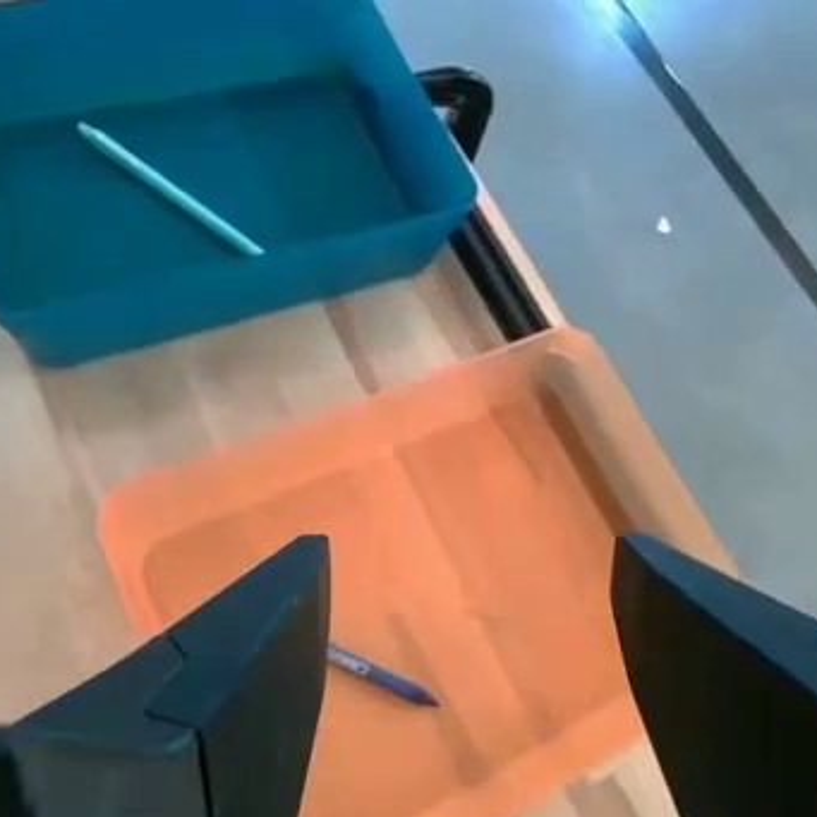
(1) Which side of the light stick at x=168, y=188 would I tap, right or left as seen in the image, to move it farther from the blue pen at x=379, y=674?
Solution: right
(2) In a Ken Burns effect going from the light stick at x=168, y=188 to the blue pen at x=379, y=674, does the view drift left or right?
Solution: right
